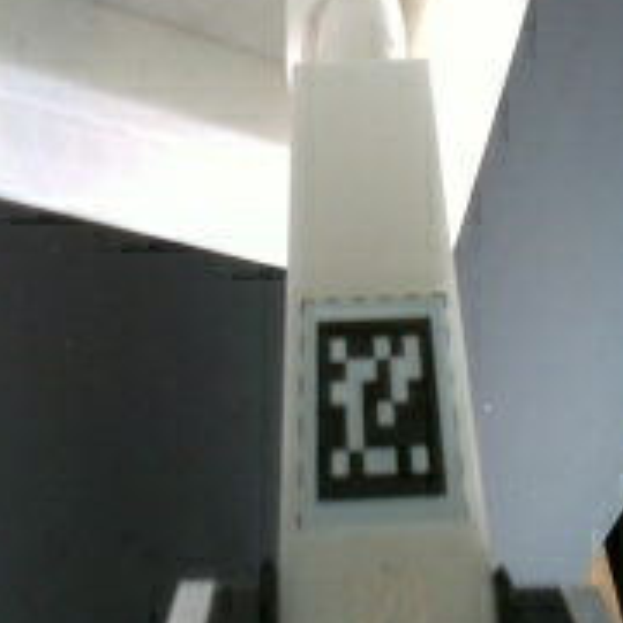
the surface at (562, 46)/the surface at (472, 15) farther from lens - the surface at (562, 46)
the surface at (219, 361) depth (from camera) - 24.2 centimeters
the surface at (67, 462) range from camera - 26.7 centimeters
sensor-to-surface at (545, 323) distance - 23.8 centimeters
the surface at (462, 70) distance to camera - 15.4 centimeters
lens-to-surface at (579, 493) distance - 29.1 centimeters
